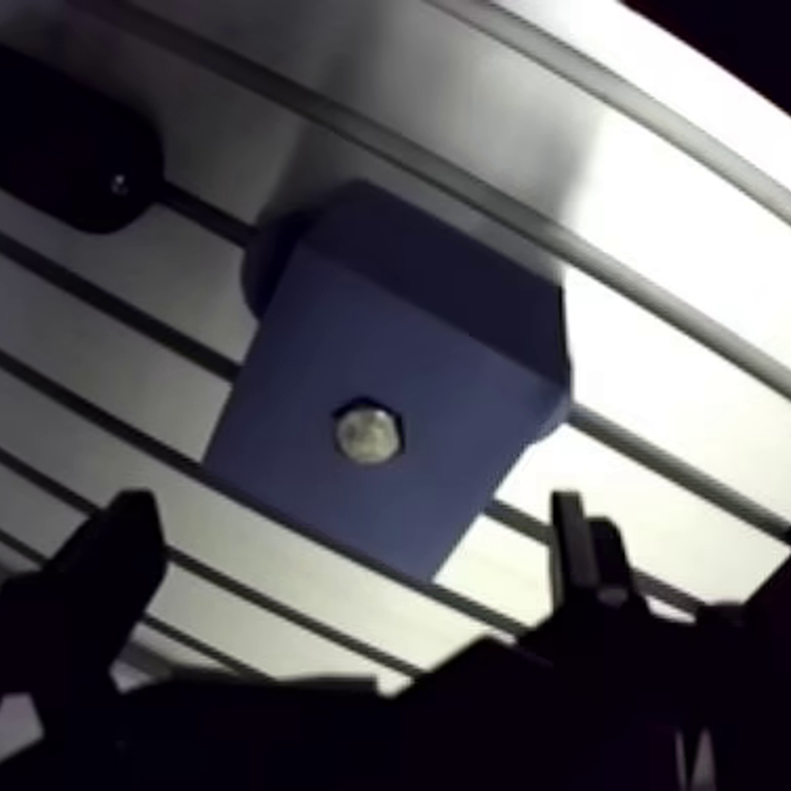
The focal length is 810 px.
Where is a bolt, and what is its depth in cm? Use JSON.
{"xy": [367, 423], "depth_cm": 20.2}
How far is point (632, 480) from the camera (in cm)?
29.0
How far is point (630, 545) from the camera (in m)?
0.304
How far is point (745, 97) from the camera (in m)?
0.219
